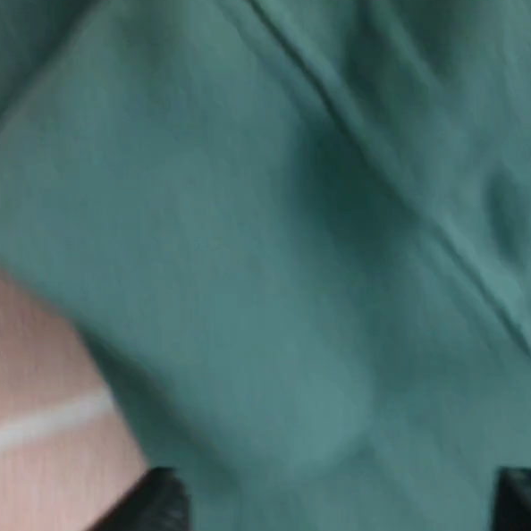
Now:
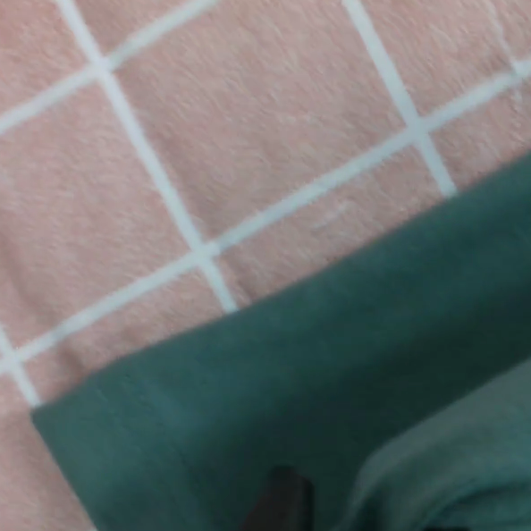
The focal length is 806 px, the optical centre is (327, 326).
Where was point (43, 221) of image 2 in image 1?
out of view
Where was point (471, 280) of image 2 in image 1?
out of view
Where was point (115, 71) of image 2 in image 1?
out of view
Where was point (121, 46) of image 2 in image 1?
out of view
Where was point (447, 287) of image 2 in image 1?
out of view
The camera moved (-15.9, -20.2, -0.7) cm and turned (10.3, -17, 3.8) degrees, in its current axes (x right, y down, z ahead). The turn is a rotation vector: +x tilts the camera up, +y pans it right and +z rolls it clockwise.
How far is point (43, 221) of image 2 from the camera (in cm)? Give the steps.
Same point in image 1: out of view, so can't triangulate
Depth by eye ≈ 17.1 cm
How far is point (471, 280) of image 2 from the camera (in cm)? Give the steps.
Same point in image 1: out of view, so can't triangulate
Depth by eye ≈ 14.8 cm
